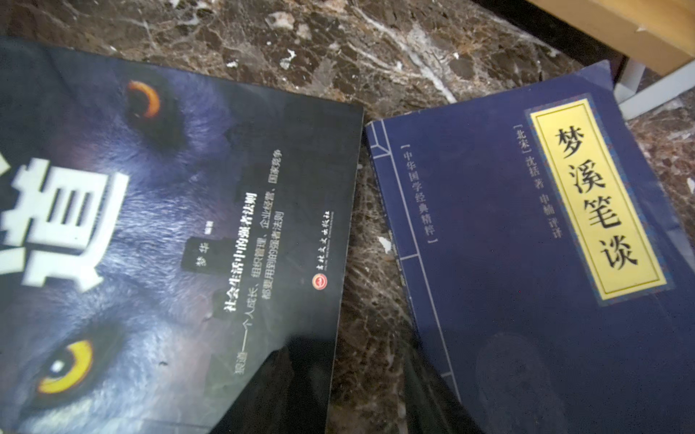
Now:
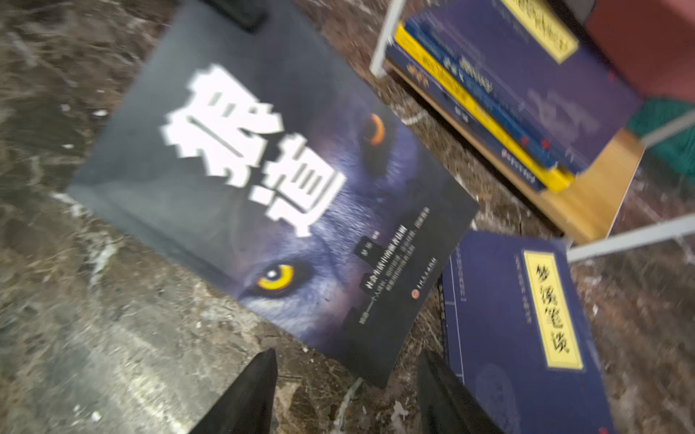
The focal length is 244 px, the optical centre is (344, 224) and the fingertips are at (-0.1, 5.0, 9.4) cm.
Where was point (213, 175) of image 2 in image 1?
out of view
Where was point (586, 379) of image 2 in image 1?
[675, 299]
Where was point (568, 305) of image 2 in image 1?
[625, 179]
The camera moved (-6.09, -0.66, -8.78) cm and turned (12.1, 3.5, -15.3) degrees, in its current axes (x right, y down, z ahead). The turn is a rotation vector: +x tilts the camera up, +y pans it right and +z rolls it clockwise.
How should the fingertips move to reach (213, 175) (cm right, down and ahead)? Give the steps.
Match in image 1: out of view, so can't triangulate
Depth ≈ 12.7 cm
Right of the camera ≈ -6.8 cm
Down from the camera ≈ -2.4 cm
From the fingertips = (right, down, depth) - fingertips = (-6.8, -2.4, 12.7) - (-0.1, 5.0, 9.4) = (-6.7, -7.4, 3.3) cm
Would closing now pinch that exact spot? no
